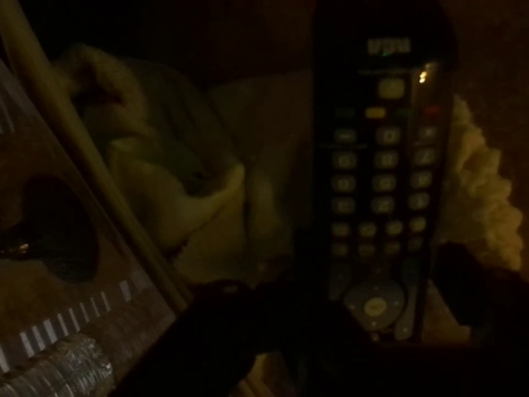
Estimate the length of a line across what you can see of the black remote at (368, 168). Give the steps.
Physical span ≈ 4.4 cm
Endpoints: (313, 166), (443, 173)
Span in pixels = sqrt((443 - 313)^2 + (173 - 166)^2) = 130 px
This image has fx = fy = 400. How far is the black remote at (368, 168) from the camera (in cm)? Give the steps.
Depth = focal length * physical span / span in pixels = 400 * 4.4 / 130 = 13.5 cm
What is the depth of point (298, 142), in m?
0.156
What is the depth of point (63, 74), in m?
0.201
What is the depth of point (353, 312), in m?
0.153
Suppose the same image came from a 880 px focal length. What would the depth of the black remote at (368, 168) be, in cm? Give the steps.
Depth = focal length * physical span / span in pixels = 880 * 4.4 / 130 = 29.8 cm
